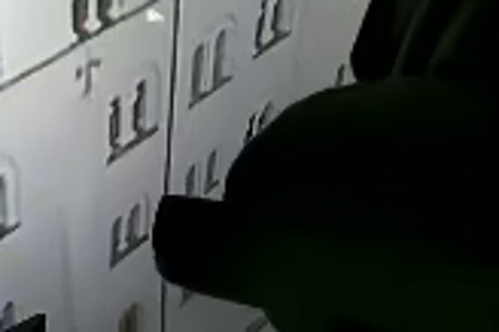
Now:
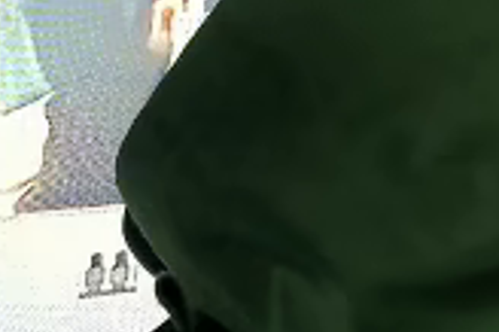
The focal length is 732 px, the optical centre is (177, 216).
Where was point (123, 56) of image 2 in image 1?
out of view
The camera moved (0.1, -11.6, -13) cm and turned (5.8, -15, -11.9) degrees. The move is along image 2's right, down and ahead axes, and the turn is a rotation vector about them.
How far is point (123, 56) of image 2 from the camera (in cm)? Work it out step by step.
Match in image 1: out of view, so can't triangulate
Depth by eye ≈ 22.4 cm
